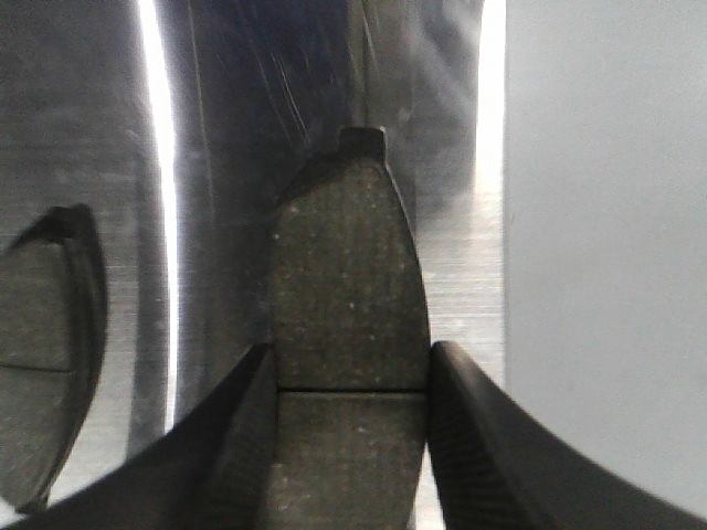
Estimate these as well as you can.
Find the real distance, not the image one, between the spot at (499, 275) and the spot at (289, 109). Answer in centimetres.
10.3 cm
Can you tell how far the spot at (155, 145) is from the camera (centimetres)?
21.1 cm
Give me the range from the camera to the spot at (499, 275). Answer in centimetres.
20.9 cm
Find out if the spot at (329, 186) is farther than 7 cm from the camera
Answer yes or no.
yes
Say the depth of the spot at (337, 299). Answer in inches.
4.4 in
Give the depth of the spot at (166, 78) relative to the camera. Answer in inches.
8.3 in
